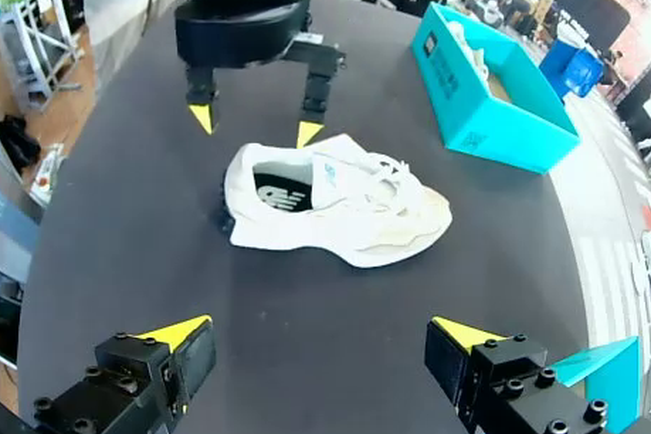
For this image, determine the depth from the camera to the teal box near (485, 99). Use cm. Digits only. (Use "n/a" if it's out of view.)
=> 39.3
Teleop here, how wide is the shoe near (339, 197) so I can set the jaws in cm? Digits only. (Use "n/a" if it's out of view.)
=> 13.1
